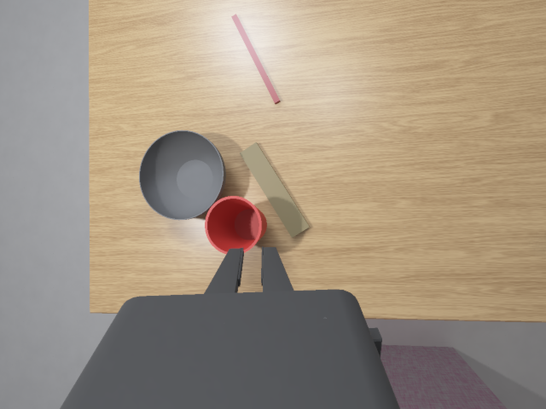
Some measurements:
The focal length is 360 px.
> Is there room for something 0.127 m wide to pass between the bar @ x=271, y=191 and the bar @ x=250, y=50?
no
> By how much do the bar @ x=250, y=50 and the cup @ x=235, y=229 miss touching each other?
0.148 m
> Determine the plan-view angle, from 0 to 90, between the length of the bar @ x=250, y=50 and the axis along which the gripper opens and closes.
66°
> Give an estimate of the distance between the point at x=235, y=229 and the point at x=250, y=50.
0.257 m
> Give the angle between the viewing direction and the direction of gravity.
11°
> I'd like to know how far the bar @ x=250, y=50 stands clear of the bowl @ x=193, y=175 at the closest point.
0.104 m
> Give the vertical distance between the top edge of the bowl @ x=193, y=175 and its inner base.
0.048 m
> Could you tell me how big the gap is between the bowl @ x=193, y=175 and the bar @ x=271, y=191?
0.029 m
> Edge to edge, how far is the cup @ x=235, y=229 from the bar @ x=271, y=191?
0.016 m
